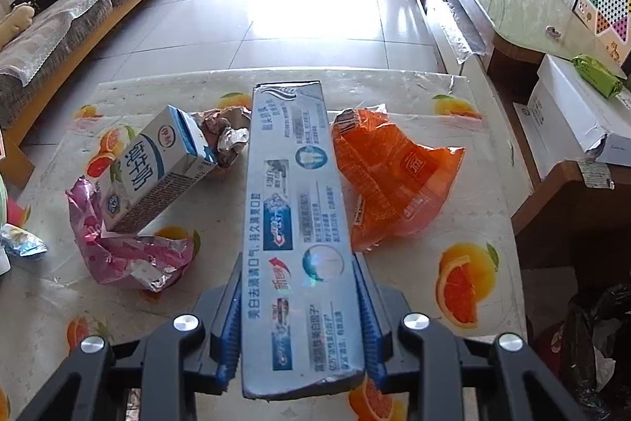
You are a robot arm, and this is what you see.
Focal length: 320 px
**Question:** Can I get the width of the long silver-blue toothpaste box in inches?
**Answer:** 1.4

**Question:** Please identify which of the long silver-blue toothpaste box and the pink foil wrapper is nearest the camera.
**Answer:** long silver-blue toothpaste box

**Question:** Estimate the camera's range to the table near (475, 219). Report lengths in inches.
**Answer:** 9.7

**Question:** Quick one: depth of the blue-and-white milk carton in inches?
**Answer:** 8.7

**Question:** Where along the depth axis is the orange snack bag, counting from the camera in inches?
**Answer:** 9.3

